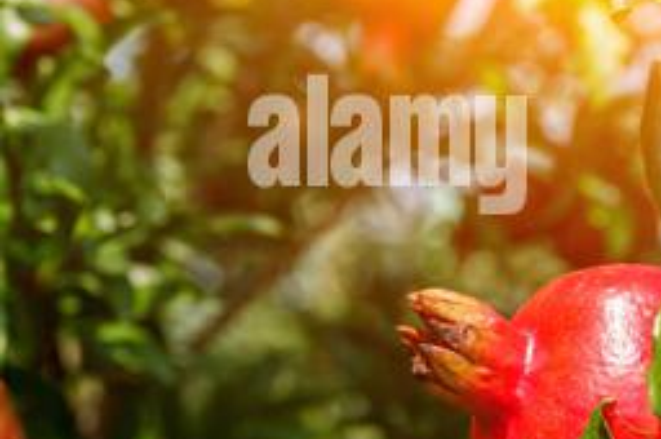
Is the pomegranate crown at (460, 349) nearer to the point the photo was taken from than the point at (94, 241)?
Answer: yes
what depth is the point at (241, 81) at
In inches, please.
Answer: About 49.4 inches from the camera.
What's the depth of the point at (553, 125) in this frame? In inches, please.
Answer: Depth: 43.3 inches.
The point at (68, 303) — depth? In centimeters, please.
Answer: I'd say 98.2 centimeters.
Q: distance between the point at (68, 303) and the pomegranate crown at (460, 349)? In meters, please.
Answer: Around 0.377 meters.
